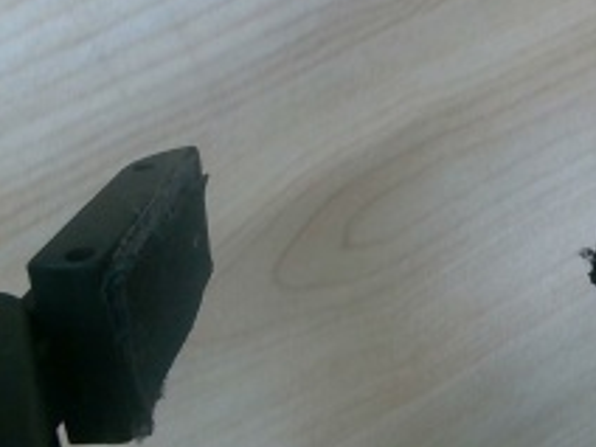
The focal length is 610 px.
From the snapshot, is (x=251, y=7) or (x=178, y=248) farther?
(x=251, y=7)

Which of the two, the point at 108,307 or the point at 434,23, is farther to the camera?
the point at 434,23

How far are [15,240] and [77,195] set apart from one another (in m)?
0.02

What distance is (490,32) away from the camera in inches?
6.43

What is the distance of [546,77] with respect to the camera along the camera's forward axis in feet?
0.53

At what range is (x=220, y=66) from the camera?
0.550ft

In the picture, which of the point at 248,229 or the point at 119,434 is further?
the point at 248,229

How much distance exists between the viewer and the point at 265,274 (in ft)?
0.55

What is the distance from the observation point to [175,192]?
9.6cm

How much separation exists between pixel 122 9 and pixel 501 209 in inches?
4.59

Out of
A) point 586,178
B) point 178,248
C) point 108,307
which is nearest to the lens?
point 108,307

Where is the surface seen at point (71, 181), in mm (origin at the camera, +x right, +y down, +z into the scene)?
(-60, -11, 170)

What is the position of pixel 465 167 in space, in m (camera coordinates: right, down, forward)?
(0.046, -0.016, 0.164)

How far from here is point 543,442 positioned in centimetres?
16.4

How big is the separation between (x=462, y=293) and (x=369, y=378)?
34 millimetres

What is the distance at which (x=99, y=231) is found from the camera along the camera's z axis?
0.08 m

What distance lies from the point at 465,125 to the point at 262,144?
0.183 feet

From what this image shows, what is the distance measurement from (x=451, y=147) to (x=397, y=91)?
0.02 meters

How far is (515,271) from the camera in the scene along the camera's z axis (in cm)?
16.4

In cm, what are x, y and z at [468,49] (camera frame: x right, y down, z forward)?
(4.7, -4.8, 16.4)

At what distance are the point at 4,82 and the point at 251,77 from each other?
66 millimetres

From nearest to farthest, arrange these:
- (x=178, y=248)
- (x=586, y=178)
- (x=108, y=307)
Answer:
(x=108, y=307)
(x=178, y=248)
(x=586, y=178)

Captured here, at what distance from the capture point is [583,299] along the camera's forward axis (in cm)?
16.3
